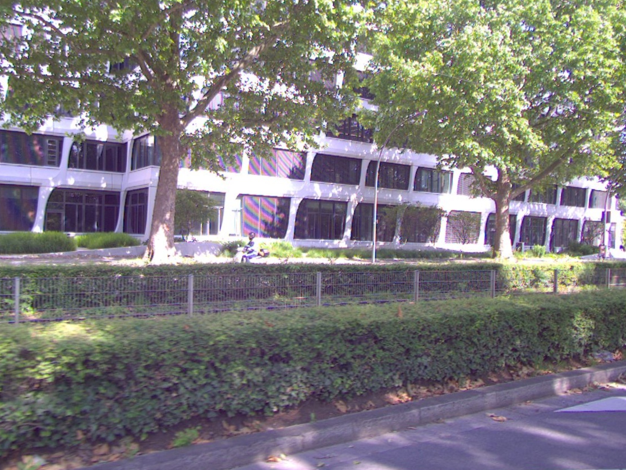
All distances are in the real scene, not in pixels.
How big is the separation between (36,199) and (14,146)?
6.98 meters

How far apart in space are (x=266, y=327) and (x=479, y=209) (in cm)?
5568

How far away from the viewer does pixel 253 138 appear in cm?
2776

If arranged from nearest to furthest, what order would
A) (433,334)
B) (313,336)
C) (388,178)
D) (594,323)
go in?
(313,336) → (433,334) → (594,323) → (388,178)

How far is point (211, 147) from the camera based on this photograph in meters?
24.7

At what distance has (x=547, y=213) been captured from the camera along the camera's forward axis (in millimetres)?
64832

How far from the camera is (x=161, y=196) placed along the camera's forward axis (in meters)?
23.8

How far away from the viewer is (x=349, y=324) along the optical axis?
4.99 m

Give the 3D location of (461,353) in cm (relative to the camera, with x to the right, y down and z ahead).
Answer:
(152, 119, 602)

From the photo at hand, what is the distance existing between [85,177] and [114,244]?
1437cm

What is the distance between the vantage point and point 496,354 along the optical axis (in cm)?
642

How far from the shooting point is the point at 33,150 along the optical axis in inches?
1437

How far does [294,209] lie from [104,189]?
1465 cm

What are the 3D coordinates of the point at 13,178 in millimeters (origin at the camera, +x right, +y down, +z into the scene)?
(-20403, -3710, 35315)

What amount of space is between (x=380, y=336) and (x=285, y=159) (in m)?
38.1

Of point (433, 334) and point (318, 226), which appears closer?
point (433, 334)

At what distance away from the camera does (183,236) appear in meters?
31.6

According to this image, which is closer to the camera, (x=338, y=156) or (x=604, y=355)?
(x=604, y=355)

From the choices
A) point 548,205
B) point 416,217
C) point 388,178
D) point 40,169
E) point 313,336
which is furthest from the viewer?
point 548,205

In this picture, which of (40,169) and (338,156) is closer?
(40,169)

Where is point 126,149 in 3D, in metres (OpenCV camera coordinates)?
(-13.57, -6.01, 38.82)

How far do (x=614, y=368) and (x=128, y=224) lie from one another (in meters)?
37.5

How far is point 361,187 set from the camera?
47.6m
